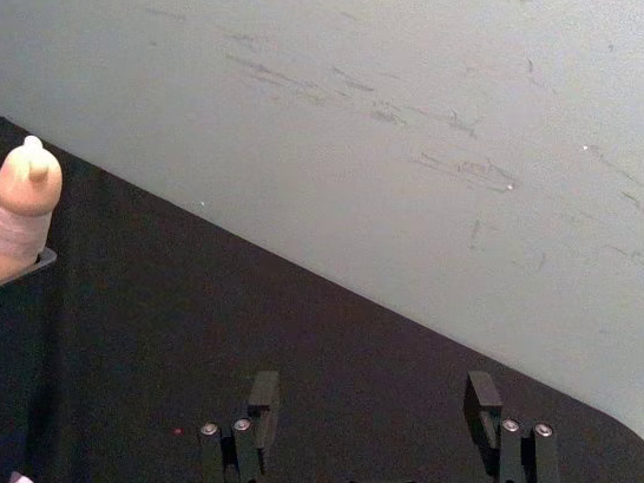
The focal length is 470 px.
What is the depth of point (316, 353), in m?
0.360
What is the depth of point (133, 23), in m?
0.423
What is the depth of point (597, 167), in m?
0.359
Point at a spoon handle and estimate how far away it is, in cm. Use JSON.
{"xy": [24, 206], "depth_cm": 13.7}
